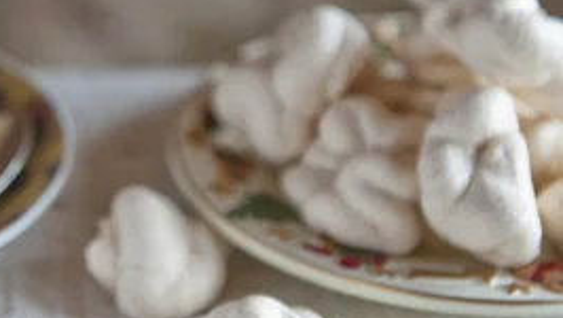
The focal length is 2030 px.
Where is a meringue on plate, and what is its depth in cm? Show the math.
Position in the image: (481, 179)
Opposite edges: (460, 94), (500, 266)
Size in pixels = √((500 - 460)² + (266 - 94)²) = 177 px
Actual size ≈ 4.2 cm
Distance = focal length × actual size / size in pixels = 2030 × 4.2 / 177 = 48.2 cm
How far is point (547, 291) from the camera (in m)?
0.48
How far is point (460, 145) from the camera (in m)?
0.49
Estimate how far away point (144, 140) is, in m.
0.60
